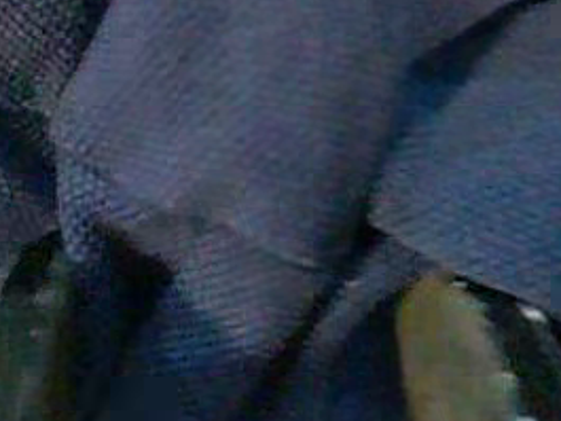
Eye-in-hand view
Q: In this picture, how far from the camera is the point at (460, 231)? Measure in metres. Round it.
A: 0.09 metres, roughly.
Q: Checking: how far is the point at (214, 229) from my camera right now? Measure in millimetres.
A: 91 millimetres or so.
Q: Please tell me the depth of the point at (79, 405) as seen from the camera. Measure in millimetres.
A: About 98 millimetres.
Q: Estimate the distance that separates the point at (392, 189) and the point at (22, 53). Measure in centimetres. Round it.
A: About 4 centimetres, straight-line.
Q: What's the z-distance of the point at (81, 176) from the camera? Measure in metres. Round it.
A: Roughly 0.09 metres from the viewpoint.
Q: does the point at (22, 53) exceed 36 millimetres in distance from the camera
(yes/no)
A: Yes
